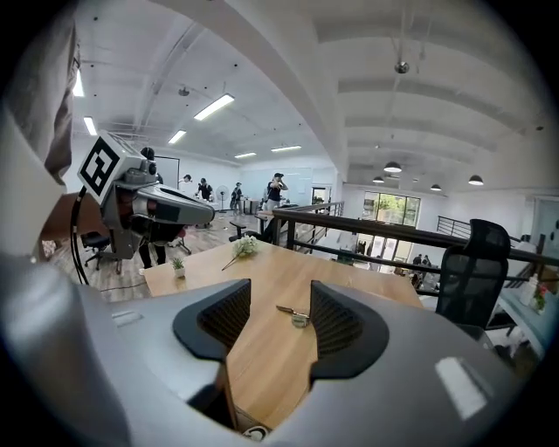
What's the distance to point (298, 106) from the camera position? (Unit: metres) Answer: 1.21 metres
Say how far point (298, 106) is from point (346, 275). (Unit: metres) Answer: 1.68 metres
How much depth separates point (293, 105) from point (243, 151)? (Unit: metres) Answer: 5.07 metres
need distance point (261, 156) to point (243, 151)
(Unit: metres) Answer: 1.10 metres
